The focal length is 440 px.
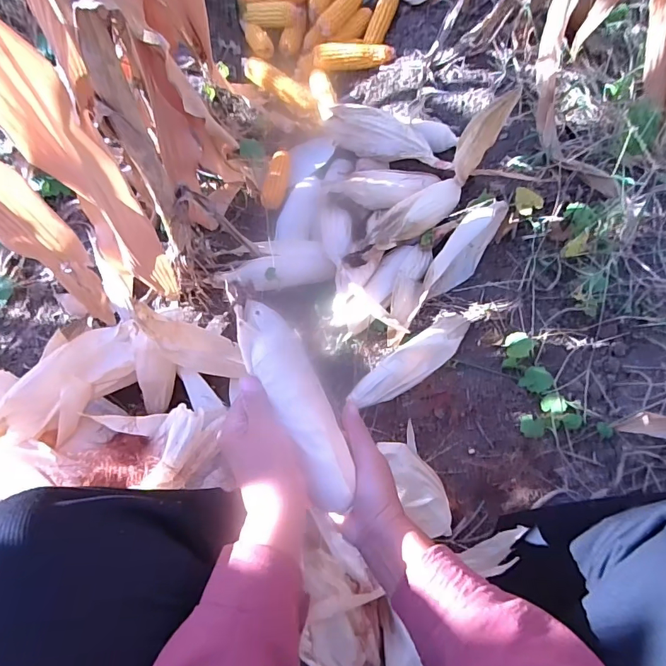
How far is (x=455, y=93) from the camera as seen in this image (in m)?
0.93

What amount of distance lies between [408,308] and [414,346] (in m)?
0.09

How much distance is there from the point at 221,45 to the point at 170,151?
1.952 ft

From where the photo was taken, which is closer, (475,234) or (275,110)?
(475,234)

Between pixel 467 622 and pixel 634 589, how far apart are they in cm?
12.5

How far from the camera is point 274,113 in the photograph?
0.98 meters

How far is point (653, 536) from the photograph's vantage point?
1.119 feet

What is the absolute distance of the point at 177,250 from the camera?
2.280 ft

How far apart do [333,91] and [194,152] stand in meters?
0.51

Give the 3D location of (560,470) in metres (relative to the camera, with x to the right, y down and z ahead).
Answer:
(0.348, 0.211, 0.670)

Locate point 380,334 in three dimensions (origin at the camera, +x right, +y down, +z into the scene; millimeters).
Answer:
(88, 3, 811)

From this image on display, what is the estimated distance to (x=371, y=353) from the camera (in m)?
0.81

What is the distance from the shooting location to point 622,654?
313 mm

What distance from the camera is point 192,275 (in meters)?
0.73

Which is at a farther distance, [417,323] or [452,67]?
[452,67]

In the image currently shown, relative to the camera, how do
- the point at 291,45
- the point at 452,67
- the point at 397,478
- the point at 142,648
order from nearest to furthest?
the point at 142,648, the point at 397,478, the point at 452,67, the point at 291,45

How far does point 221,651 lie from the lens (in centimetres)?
28.7

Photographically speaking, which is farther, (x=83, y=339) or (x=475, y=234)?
(x=475, y=234)

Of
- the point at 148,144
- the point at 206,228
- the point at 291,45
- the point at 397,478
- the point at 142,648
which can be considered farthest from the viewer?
the point at 291,45

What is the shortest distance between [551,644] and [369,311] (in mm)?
536

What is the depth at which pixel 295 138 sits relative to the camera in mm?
974

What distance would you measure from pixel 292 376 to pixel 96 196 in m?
0.34

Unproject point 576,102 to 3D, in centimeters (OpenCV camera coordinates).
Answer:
(48.7, -46.1, 87.3)
